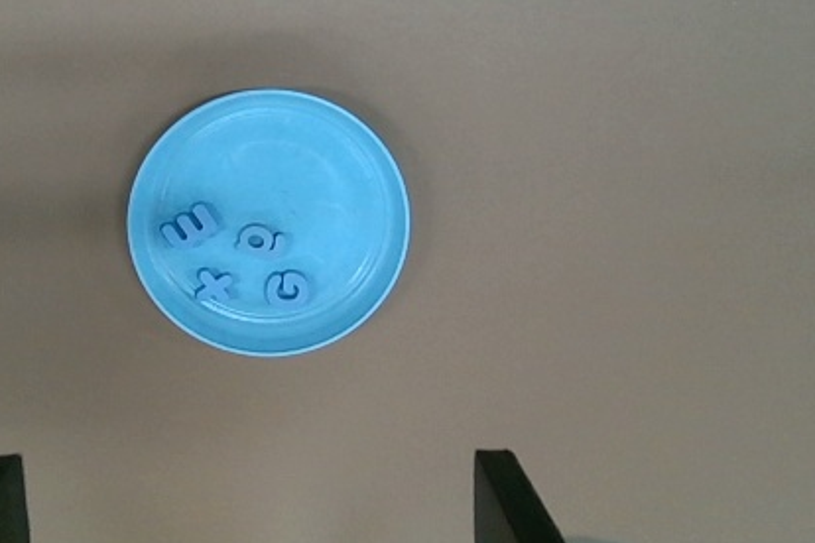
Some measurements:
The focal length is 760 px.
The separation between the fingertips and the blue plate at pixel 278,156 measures 38.7cm.
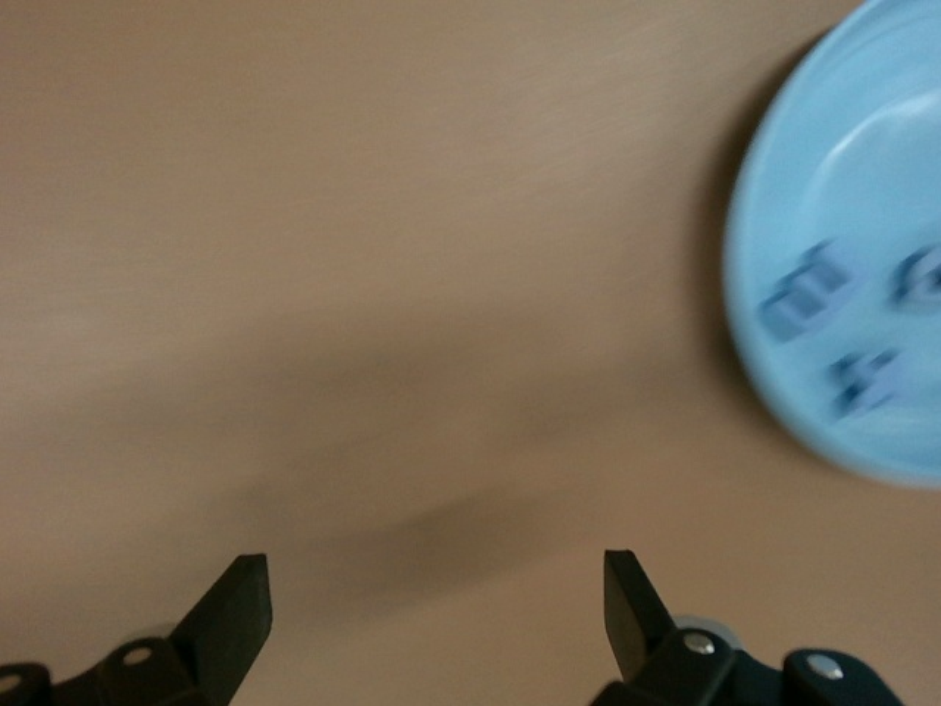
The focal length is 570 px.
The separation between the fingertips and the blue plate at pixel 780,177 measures 19.6cm.
